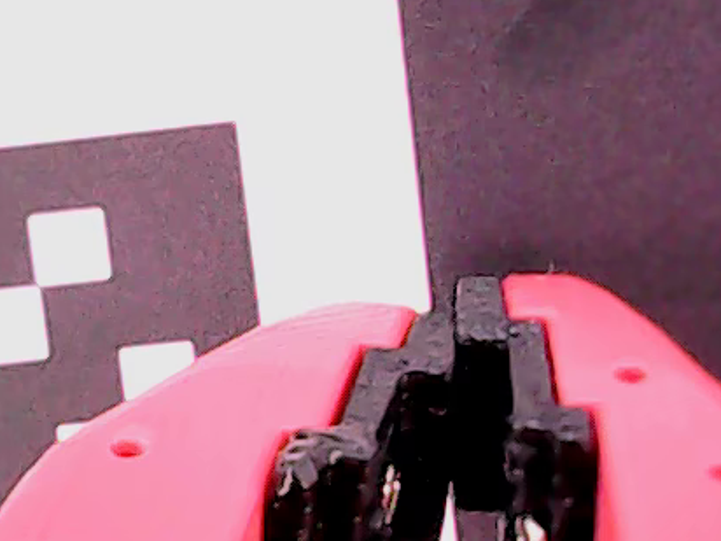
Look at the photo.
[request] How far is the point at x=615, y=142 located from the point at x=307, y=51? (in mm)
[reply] around 20 millimeters
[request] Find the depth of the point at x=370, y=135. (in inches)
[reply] around 3 inches
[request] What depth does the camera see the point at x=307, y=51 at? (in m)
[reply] around 0.07 meters
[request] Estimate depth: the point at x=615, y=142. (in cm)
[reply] around 7 centimeters
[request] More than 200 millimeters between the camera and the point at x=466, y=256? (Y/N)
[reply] N
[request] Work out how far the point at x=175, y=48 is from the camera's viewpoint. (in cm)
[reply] around 7 centimeters
